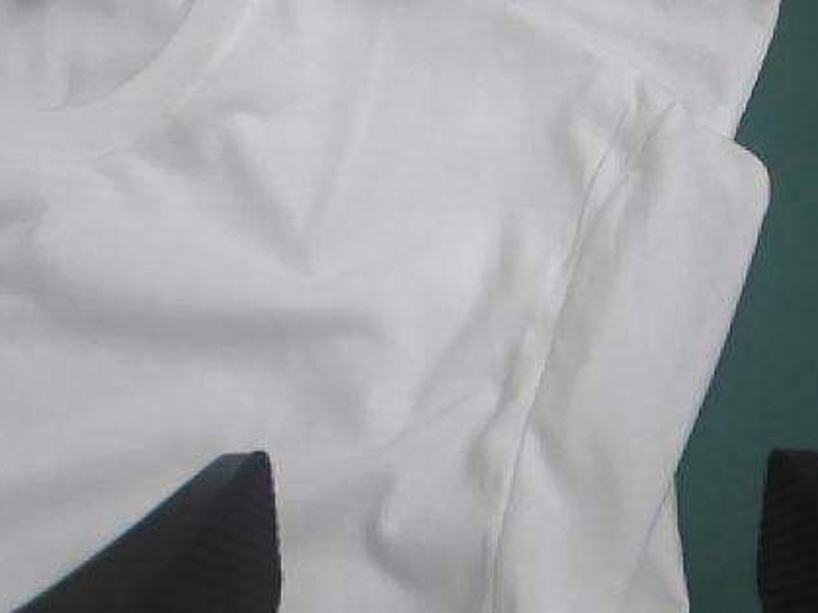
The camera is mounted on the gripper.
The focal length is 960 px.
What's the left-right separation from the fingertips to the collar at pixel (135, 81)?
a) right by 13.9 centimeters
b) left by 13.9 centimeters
b

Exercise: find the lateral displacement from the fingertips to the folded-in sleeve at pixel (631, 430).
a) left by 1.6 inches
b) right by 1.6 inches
b

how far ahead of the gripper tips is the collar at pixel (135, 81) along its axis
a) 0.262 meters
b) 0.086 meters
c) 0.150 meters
a

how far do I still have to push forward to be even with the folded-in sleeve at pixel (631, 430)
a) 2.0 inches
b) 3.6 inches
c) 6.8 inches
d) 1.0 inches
c

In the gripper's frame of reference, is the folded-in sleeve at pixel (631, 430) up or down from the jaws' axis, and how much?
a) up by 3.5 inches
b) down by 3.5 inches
b

